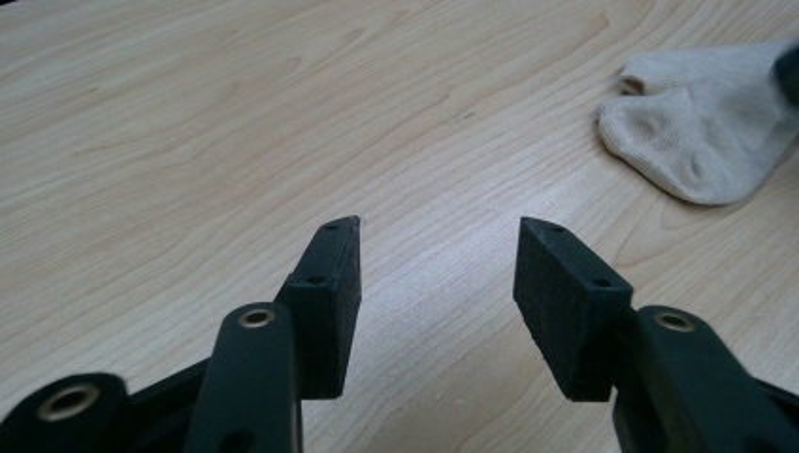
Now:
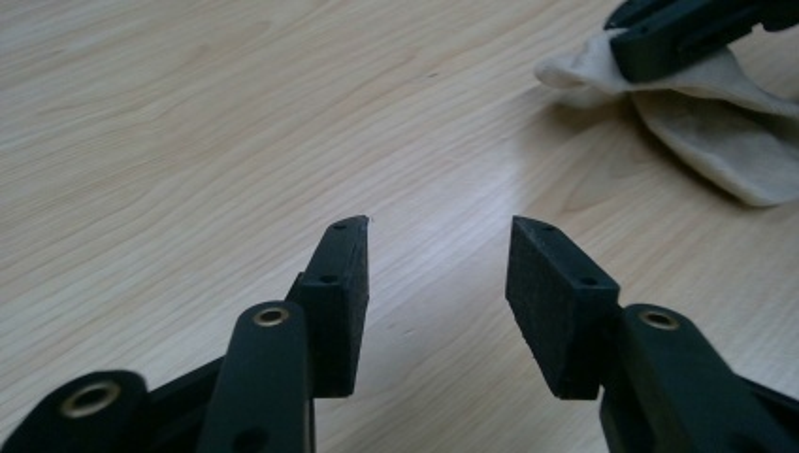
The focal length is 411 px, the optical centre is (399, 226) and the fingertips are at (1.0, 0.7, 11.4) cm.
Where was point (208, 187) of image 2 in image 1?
[243, 235]
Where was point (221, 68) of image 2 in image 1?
[253, 107]
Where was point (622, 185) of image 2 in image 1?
[676, 238]
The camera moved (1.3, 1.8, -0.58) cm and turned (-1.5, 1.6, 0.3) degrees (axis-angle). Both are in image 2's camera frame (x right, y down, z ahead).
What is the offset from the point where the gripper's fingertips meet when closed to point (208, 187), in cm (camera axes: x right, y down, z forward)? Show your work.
Match in image 1: (243, 235)
Lens distortion: small
Corrected for the turn = (243, 235) rotated by (1.5, -1.6, -0.3) degrees = (230, 225)
Parallax in y = 225 - 187 = 38 px
Pixels from centre = 225 - 226 = -1 px
Depth = (focal length * move down - pixels from centre * move ahead) / parallax = (411 * 1.8 - (-1) * (-0.58)) / 38 = (739.8 - 0.58) / 38 = 739.22 / 38 = 19.5 cm
Right of the camera = (x - centre x) * depth / focal length = (208 - 399) * 19.5 / 411 = -9.1 cm
Down from the camera = (y - centre y) * depth / focal length = (187 - 226) * 19.5 / 411 = -1.9 cm
Offset = (right, down, depth) - fingertips = (-9.1, -1.9, 19.5) - (1.0, 0.7, 11.4) = (-10.1, -2.6, 8.1) cm
If I closed now, would that point be between the fingertips? no
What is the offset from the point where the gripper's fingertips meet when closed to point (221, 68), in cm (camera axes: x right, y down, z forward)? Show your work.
Match in image 1: (253, 107)
Lens distortion: small
Corrected for the turn = (253, 107) rotated by (1.5, -1.6, -0.3) degrees = (238, 95)
Parallax in y = 95 - 68 = 27 px
Pixels from centre = 95 - 226 = -131 px
Depth = (focal length * move down - pixels from centre * move ahead) / parallax = (411 * 1.8 - (-131) * (-0.58)) / 27 = (739.8 - 75.98) / 27 = 663.82 / 27 = 24.6 cm
Right of the camera ~ -10.8 cm
Down from the camera ~ -9.5 cm
Offset = (right, down, depth) - fingertips = (-10.8, -9.5, 24.6) - (1.0, 0.7, 11.4) = (-11.8, -10.2, 13.2) cm
If I closed now, would that point be between the fingertips? no
